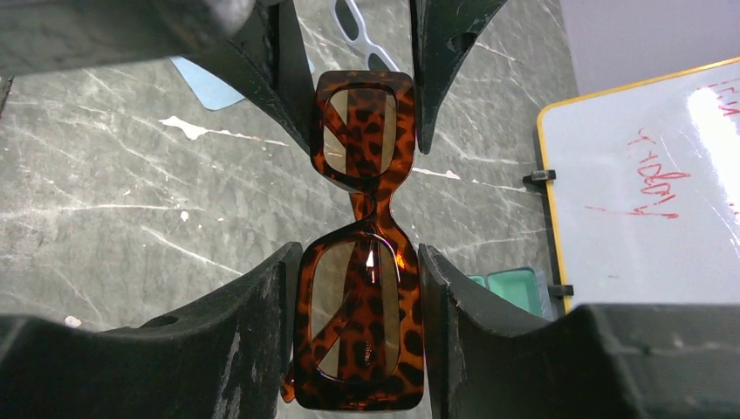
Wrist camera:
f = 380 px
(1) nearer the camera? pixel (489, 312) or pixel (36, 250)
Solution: pixel (489, 312)
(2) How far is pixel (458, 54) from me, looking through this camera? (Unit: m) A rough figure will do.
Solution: 0.11 m
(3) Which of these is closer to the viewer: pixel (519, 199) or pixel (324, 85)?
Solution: pixel (324, 85)
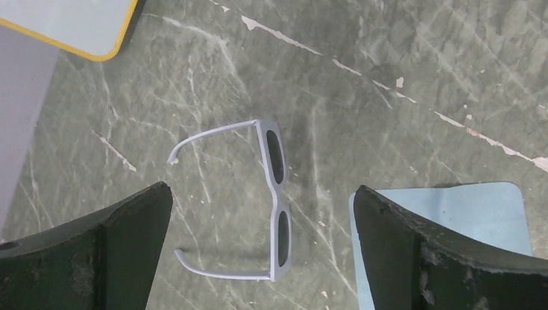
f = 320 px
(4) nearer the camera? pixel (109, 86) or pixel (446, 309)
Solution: pixel (446, 309)
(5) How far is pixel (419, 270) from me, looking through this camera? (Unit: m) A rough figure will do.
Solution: 0.08 m
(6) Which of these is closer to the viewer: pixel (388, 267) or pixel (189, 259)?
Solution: pixel (388, 267)
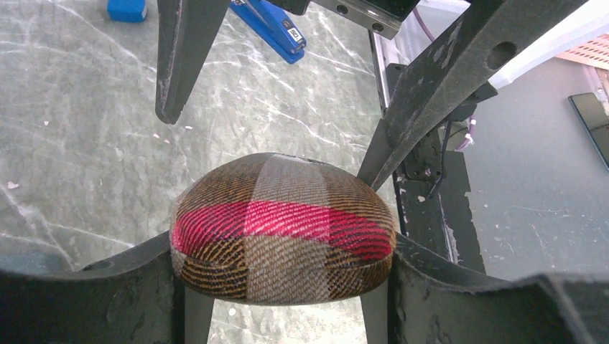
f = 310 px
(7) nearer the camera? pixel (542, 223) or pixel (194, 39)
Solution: pixel (194, 39)
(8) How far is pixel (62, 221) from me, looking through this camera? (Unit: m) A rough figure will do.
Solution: 0.32 m
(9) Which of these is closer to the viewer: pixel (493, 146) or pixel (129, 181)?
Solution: pixel (129, 181)
